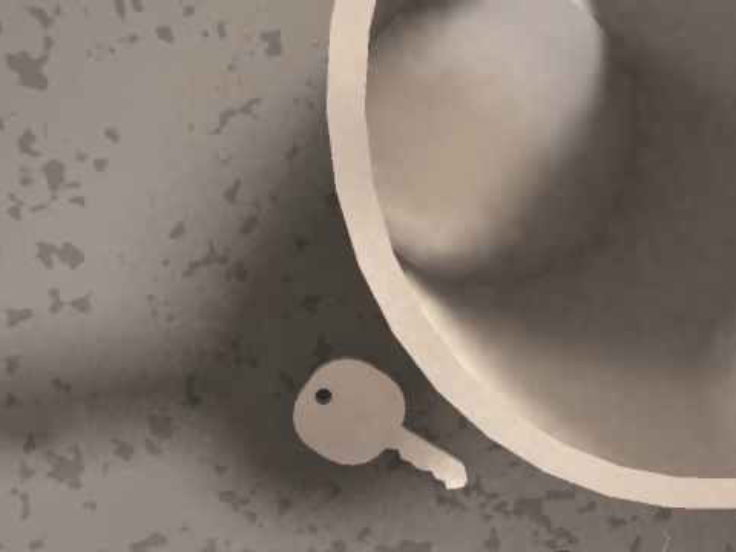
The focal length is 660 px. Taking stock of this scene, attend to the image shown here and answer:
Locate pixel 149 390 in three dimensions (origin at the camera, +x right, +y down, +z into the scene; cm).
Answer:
(-5.1, 2.7, 15.6)

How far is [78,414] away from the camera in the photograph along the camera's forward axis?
0.156m

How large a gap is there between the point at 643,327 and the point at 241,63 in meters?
0.099

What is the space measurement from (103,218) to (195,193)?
0.068 ft

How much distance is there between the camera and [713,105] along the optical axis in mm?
117

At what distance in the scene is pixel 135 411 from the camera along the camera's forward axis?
157 millimetres

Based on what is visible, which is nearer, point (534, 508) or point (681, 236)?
point (681, 236)

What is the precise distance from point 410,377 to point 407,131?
58 millimetres

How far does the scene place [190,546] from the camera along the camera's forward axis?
0.163 m

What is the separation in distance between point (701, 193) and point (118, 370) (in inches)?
5.11

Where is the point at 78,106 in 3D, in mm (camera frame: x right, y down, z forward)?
(-62, -36, 144)

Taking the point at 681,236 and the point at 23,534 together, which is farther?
the point at 23,534

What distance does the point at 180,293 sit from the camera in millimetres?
153

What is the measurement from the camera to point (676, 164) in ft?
0.428

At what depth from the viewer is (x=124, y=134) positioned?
14.6 cm

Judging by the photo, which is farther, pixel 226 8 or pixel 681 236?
pixel 226 8

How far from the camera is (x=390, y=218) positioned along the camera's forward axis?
148mm
